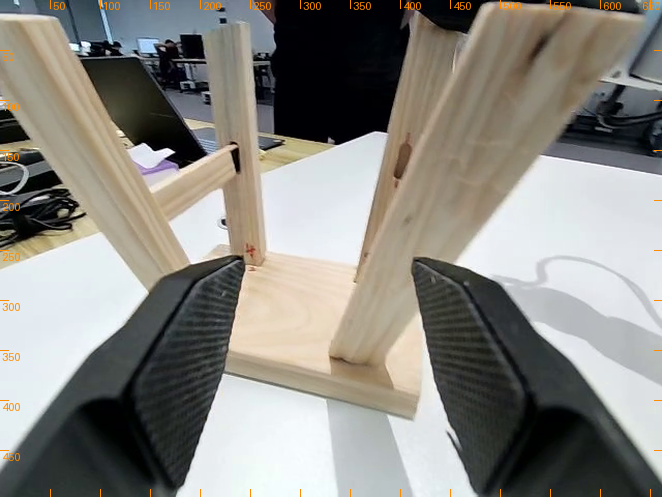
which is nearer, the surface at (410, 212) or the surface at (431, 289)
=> The surface at (431, 289).
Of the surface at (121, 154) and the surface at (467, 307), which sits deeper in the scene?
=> The surface at (121, 154).
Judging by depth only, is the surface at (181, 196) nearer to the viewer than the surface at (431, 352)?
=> No.
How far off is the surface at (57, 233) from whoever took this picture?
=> ~0.466 m.
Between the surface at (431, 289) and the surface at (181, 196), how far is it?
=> ~0.126 m.
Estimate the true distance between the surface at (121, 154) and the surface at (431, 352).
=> ~0.129 m.
